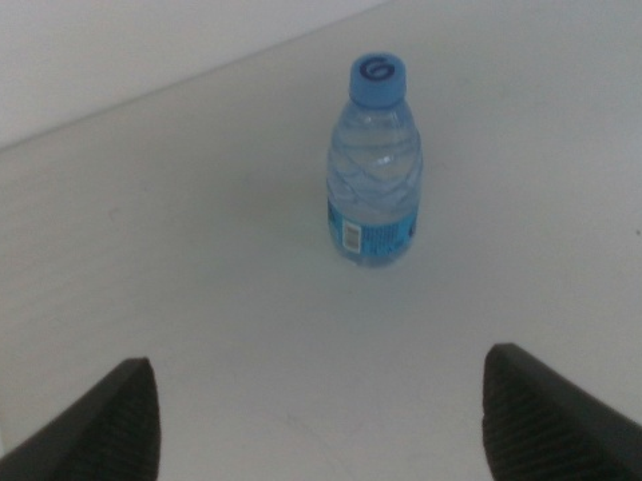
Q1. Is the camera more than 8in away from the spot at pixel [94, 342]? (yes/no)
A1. Yes.

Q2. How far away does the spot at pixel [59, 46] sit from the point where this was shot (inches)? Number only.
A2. 20.1

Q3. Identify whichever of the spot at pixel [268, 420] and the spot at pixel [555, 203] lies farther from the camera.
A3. spot at pixel [555, 203]

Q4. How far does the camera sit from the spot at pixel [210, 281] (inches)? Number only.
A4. 18.0

